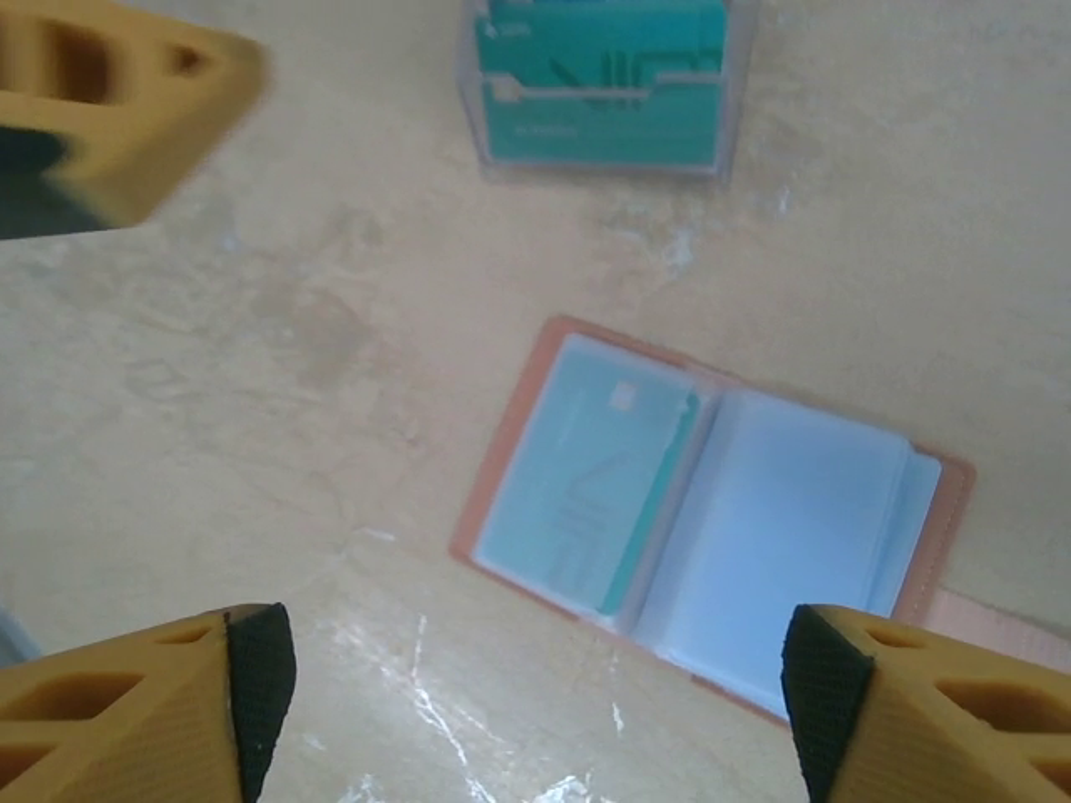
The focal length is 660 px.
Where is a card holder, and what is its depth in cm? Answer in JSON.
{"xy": [671, 502], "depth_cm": 23.3}
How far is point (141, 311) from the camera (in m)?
0.337
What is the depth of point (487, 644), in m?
0.251
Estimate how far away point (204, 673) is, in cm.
7.3
